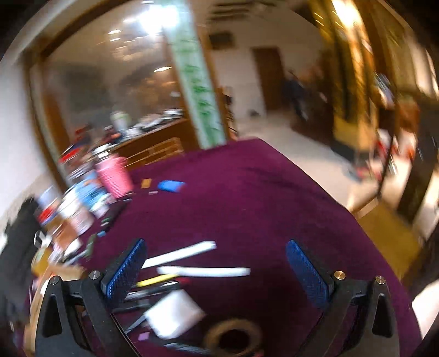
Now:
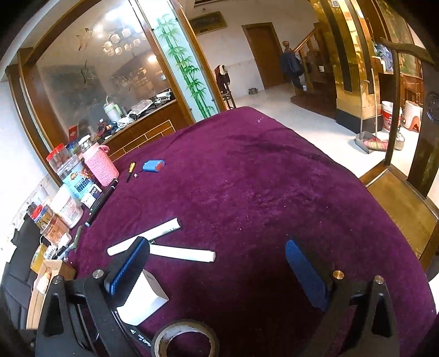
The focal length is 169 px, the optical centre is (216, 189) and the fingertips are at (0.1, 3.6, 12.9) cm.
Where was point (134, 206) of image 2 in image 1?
[153, 222]
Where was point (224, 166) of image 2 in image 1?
[244, 196]
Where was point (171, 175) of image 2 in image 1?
[193, 198]
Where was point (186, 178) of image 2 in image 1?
[209, 203]
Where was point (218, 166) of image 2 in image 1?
[239, 196]
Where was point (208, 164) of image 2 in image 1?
[229, 193]
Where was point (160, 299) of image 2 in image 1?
[193, 311]
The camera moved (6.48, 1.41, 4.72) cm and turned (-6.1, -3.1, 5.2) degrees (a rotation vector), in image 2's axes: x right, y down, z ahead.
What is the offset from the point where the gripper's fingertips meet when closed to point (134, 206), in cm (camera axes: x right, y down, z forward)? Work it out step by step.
Match in image 1: (153, 222)
Lens distortion: too large to triangulate
Estimated depth ≈ 32.5 cm
Right of the camera ≈ -17.5 cm
Down from the camera ≈ 3.6 cm
From the fingertips = (right, down, depth) - fingertips = (-17.5, 3.6, 32.5) - (0.1, 3.6, 12.9) = (-17.6, 0.0, 19.6) cm
If I closed now, would that point be between the fingertips? no
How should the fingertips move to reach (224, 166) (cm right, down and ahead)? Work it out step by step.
Match in image 1: (244, 196)
Lens distortion: small
Corrected for the turn = (244, 196) rotated by (6.1, 3.1, -5.2) degrees = (253, 175)
Parallax in x = 253 - 224 = 29 px
Pixels from centre = 253 - 216 = 37 px
Depth = (focal length · move right - pixels from centre · move ahead) / parallax = (169 · 6.48 - 37 · 4.72) / 29 = (1095.12 - 174.64) / 29 = 920.48 / 29 = 31.7 cm
Right of the camera = (x - centre x) · depth / focal length = (224 - 216) · 31.7 / 169 = 1.5 cm
Down from the camera = (y - centre y) · depth / focal length = (166 - 189) · 31.7 / 169 = -4.3 cm
From the fingertips = (right, down, depth) - fingertips = (1.5, -4.3, 31.7) - (0.1, 3.6, 12.9) = (1.4, -7.9, 18.8) cm
If I closed now, would that point be between the fingertips? no
